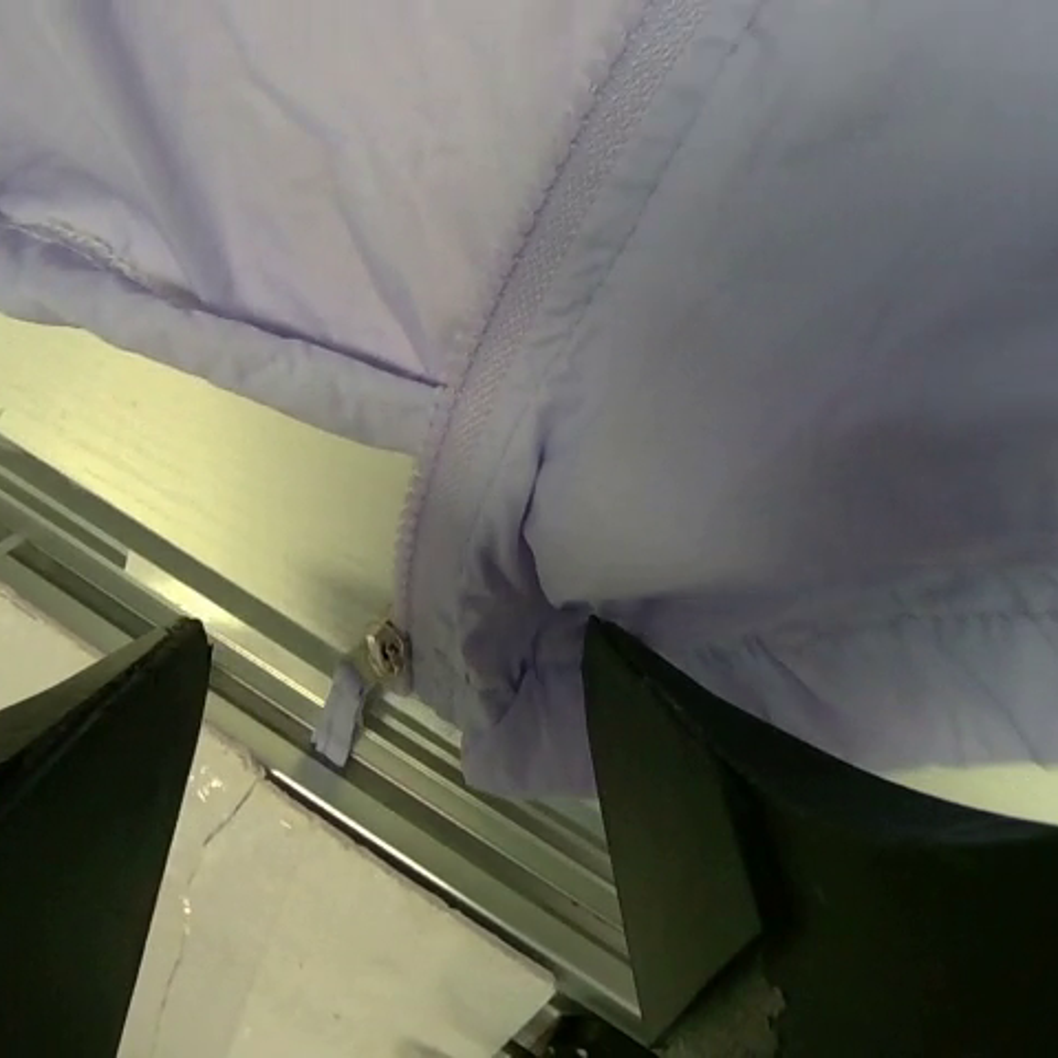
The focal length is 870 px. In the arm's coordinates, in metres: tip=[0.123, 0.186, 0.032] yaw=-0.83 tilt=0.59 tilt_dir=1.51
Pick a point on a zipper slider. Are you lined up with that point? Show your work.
Zipper slider: pixel (382, 655)
Spot straight below the gripper: (423, 605)
Offset right in the image ≈ -0.012 m
Offset up in the image ≈ -0.019 m
Image right, in the arm's axes = (cos(yaw), sin(yaw)) = (cos(-0.83), sin(-0.83)) = (0.675, -0.738)
Image up, in the arm's axes = (-sin(yaw), cos(yaw)) = (0.738, 0.675)
Move = offset right × image right + offset up × image up = -0.012 × (0.675, -0.738) + (-0.019) × (0.738, 0.675) = (-0.022, -0.004) m
Target = tip + move = (0.123, 0.186) + (-0.022, -0.004) = (0.101, 0.182) m
Length of the move = √((-0.022)² + (-0.004)²) = 0.022 m
Lined up (within 0.02 m)? 0.022 ≥ 0.02, so no
